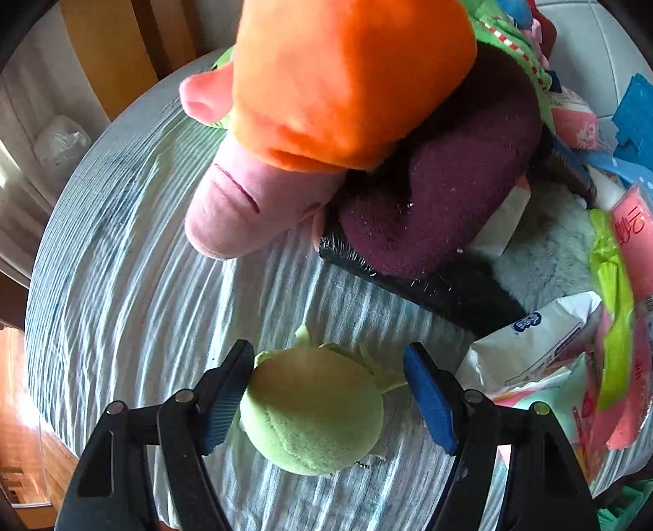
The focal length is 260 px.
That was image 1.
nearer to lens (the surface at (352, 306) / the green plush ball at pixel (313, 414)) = green plush ball at pixel (313, 414)
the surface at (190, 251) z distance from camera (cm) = 17.0
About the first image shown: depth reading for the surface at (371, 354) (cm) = 14.0
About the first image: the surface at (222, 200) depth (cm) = 10.9
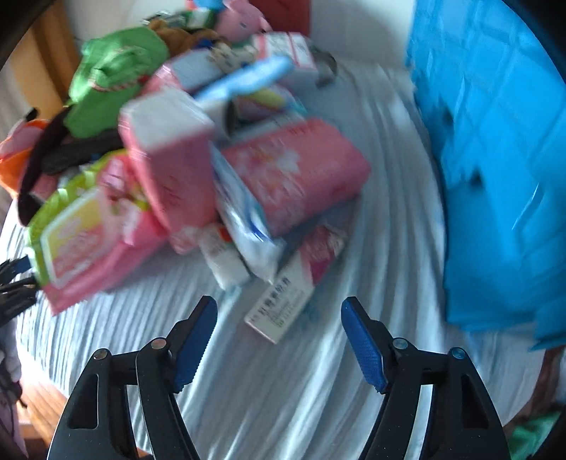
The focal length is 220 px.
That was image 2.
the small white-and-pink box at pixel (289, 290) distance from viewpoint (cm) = 16.9
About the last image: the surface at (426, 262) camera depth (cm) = 17.9
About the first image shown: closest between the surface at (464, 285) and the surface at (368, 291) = surface at (464, 285)
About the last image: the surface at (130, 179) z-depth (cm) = 14.3
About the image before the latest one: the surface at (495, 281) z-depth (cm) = 12.9
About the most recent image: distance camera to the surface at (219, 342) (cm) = 15.8
